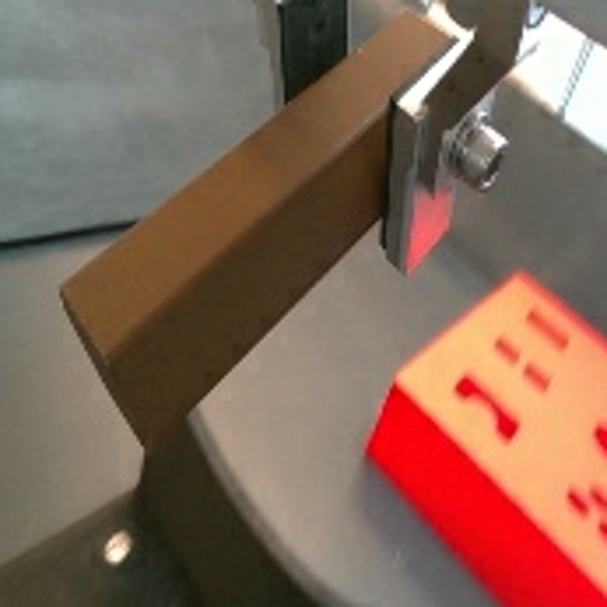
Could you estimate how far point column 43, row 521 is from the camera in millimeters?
Approximately 252 mm
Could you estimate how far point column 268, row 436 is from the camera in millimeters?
Approximately 333 mm
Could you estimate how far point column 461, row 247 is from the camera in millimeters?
Approximately 595 mm
